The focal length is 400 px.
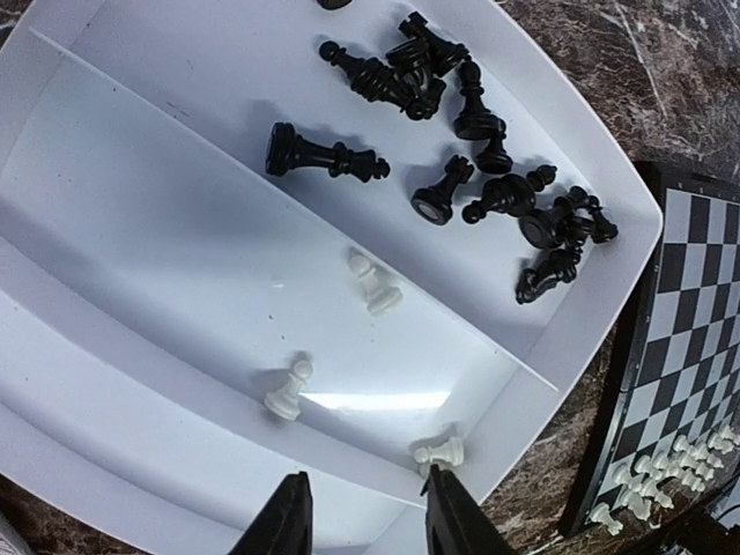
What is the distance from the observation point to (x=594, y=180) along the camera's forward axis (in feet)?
0.570

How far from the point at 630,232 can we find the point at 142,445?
0.260 m

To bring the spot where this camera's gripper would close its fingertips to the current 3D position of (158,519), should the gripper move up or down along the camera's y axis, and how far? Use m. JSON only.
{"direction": "down", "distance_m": 0.061}

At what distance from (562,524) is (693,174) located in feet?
0.909

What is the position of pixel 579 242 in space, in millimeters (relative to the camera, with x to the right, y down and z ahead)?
(106, -18, 172)

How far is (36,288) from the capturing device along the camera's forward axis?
4.54 inches

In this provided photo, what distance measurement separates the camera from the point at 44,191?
12.0cm

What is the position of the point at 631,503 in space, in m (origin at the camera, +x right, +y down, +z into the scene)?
(0.220, 0.182, 0.233)

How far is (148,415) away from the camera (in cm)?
15.1

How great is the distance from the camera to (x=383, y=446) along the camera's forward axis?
0.184 metres

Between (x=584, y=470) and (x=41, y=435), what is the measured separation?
336mm

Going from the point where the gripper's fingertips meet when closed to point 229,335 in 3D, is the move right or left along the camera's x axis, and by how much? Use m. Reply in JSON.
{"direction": "left", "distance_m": 0.055}

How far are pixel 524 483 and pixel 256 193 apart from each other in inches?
9.40

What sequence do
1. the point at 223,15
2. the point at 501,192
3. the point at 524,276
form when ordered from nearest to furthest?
the point at 223,15 → the point at 501,192 → the point at 524,276

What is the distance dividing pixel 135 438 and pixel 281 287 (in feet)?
0.328

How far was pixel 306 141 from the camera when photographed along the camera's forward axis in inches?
5.29

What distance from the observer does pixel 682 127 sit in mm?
197

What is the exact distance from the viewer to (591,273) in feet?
0.603

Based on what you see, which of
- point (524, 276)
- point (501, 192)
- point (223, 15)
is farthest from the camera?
point (524, 276)

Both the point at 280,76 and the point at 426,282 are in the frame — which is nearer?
the point at 280,76

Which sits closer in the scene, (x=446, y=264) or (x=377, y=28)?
(x=377, y=28)

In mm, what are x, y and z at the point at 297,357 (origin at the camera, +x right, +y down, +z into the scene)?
(-26, 33, 162)

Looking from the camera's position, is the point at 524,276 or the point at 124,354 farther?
the point at 524,276

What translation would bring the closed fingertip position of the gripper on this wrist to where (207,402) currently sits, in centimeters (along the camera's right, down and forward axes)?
(-6.1, -0.7, 4.6)

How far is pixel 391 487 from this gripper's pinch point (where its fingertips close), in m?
0.084

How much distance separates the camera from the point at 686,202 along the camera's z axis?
18.9cm

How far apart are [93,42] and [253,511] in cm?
22.7
